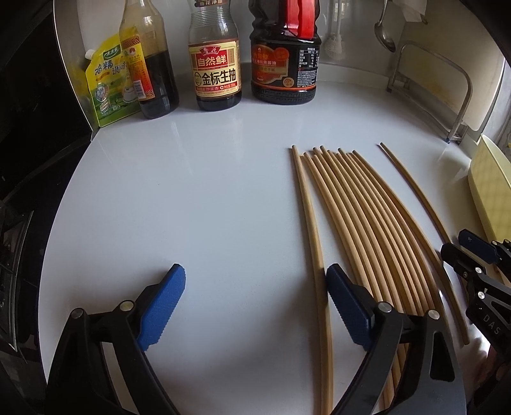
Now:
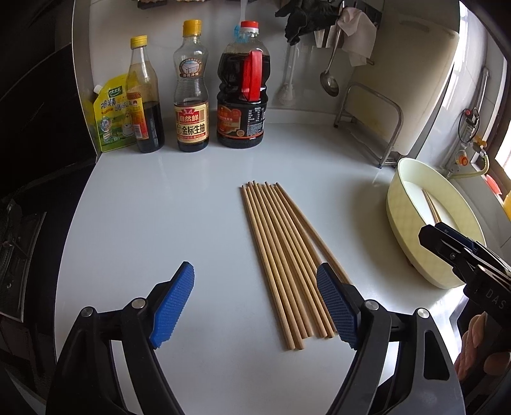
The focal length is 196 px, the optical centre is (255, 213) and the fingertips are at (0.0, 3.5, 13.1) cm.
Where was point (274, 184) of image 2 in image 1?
[351, 152]
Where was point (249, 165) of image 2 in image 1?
[298, 126]
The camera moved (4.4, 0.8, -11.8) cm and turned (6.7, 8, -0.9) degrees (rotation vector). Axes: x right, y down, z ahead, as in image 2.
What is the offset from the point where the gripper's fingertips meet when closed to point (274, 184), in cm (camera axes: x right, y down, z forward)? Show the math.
In image 1: (351, 152)
Lens distortion: too large to triangulate
Depth ≈ 32.5 cm
Right of the camera = (x - centre x) × depth / focal length = (274 - 255) × 32.5 / 196 = 3.2 cm
Down from the camera = (y - centre y) × depth / focal length = (184 - 213) × 32.5 / 196 = -4.8 cm
Offset = (right, down, depth) - fingertips = (3.2, -4.8, 32.5) - (0.0, 3.5, 13.1) = (3.2, -8.3, 19.4) cm
Would closing now pinch that exact spot? no
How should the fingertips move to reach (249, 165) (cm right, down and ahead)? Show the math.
In image 1: (298, 126)
Lens distortion: too large to triangulate
Depth ≈ 35.2 cm
Right of the camera ≈ -1.2 cm
Down from the camera ≈ -8.8 cm
Offset = (right, down, depth) - fingertips = (-1.2, -8.8, 35.2) - (0.0, 3.5, 13.1) = (-1.2, -12.3, 22.1) cm
Would closing now pinch that exact spot? no
